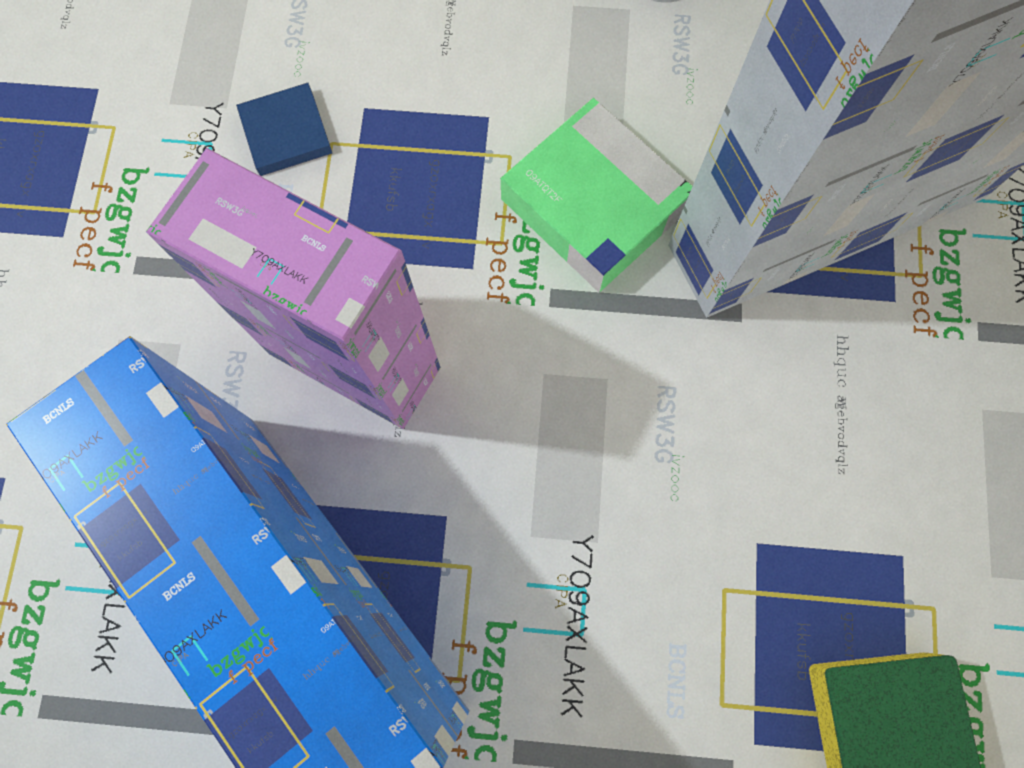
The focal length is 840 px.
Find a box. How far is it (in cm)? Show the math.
Position in the image: (595, 194)
Edge pixels: (542, 141), (651, 244)
Apparent span = sqrt((651 - 542)^2 + (244 - 141)^2) = 150 px
Physical span: about 8.8 cm
Depth = focal length * physical span / apparent span = 840 * 8.8 / 150 = 49.3 cm
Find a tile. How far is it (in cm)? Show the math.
Position in the image: (284, 129)
Edge pixels: (247, 140), (320, 117)
Apparent span = sqrt((320 - 247)^2 + (140 - 117)^2) = 77 px
Physical span: about 4.7 cm
Depth = focal length * physical span / apparent span = 840 * 4.7 / 77 = 51.3 cm
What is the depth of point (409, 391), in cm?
44.8
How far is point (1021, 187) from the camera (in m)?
0.514
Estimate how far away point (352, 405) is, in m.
0.483
